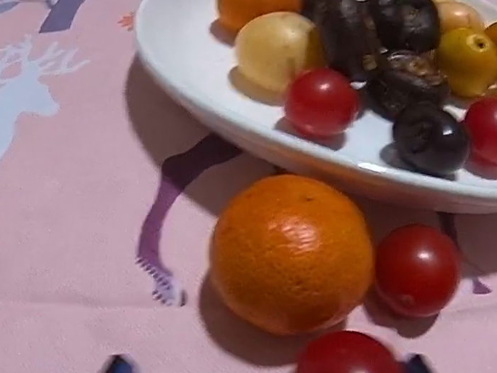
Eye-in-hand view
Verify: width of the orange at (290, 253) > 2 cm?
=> yes
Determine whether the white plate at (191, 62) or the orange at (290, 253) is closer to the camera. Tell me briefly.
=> The orange is nearer the lens.
